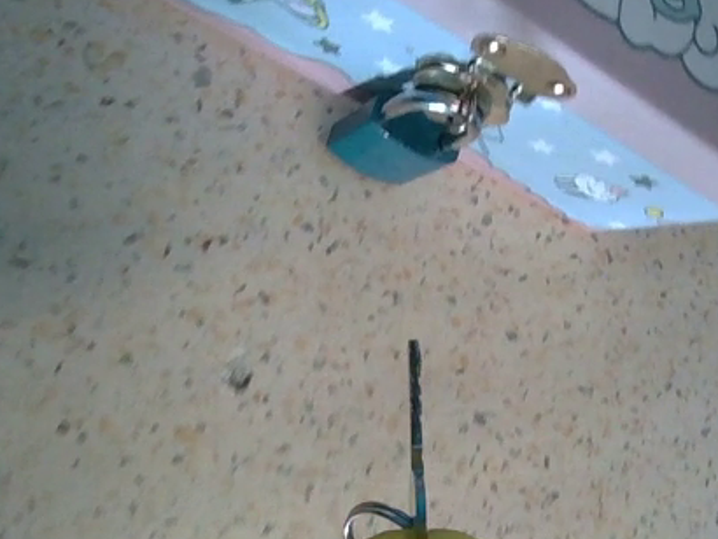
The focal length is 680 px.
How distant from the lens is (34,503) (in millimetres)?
152

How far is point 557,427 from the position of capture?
20.7 centimetres

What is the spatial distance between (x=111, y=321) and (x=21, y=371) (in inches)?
0.83

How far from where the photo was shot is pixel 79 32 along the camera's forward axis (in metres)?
0.158

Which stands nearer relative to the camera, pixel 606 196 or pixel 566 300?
pixel 606 196

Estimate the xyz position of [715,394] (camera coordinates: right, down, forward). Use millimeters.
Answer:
(129, 45, 234)

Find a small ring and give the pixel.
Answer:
(372, 515)

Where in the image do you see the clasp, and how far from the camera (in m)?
(513,67), 0.128 m

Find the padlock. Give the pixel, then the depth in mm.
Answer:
[398, 128], 157 mm

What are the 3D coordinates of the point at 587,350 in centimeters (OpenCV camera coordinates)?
(7.3, 2.6, 21.2)

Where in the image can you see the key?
(415, 417)

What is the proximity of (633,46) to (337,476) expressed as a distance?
124 millimetres

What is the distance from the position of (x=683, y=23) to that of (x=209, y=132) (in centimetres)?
10.6

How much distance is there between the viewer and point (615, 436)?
0.710ft

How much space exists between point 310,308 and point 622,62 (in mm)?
94

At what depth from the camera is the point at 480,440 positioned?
7.73 inches

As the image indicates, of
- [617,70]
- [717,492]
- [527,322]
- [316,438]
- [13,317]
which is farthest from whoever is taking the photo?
[717,492]

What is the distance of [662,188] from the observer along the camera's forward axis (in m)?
0.158

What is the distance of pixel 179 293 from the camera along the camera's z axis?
0.165m

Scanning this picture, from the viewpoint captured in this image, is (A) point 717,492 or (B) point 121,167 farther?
(A) point 717,492

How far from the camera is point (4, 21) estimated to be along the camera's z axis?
153 millimetres
